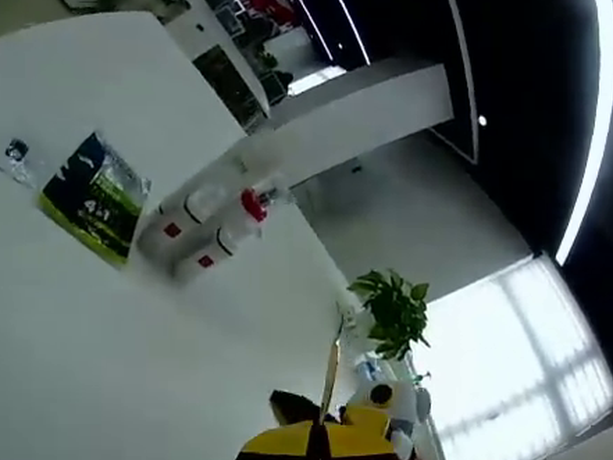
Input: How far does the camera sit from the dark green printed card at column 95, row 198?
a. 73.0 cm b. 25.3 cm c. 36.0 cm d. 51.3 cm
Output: b
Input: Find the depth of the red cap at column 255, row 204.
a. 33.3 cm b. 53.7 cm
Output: a
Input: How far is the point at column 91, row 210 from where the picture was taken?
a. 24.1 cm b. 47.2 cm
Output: a
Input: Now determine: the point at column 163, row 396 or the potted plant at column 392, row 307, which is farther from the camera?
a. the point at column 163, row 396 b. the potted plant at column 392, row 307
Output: b
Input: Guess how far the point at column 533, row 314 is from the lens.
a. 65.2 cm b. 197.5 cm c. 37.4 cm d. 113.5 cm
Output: b
